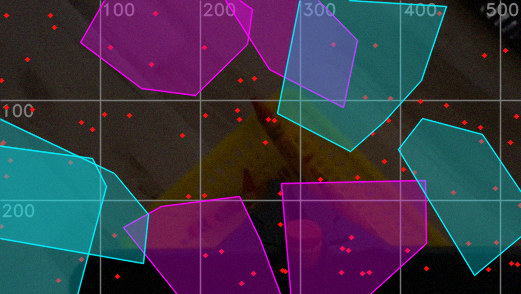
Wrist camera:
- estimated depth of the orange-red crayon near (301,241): 6.0 centimeters
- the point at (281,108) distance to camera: 13.4 centimeters
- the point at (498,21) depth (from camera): 18.1 centimeters
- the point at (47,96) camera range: 20.2 centimeters
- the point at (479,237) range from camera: 17.0 centimeters
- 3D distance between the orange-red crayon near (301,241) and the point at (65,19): 26.1 centimeters
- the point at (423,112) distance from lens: 18.5 centimeters
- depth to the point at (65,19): 21.2 centimeters
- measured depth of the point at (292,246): 6.1 centimeters
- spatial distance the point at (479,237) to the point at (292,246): 17.6 centimeters
